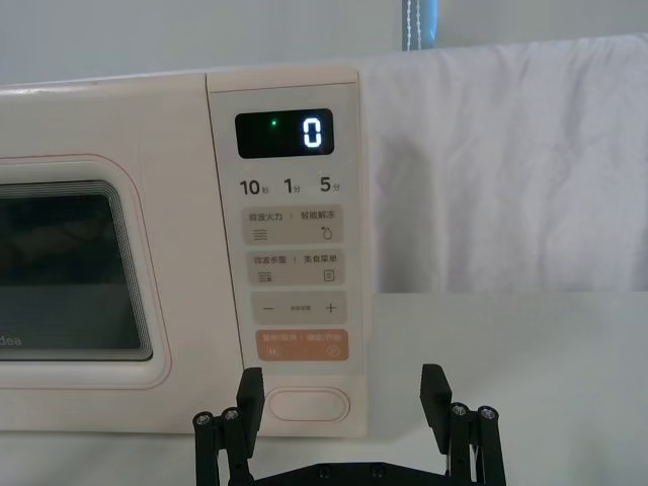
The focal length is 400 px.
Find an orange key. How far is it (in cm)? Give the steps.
Location: (302, 345)
Opposite edges: (256, 345), (347, 345)
Size in the image = 347 - 256 = 91 px
True size ≈ 5.9 cm
Depth = focal length · true size / size in the image = 400 · 5.9 / 91 = 25.9 cm
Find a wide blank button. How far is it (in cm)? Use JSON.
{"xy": [308, 404], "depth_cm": 27.0}
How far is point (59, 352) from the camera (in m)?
0.279
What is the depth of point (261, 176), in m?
0.222
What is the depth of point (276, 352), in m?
0.258
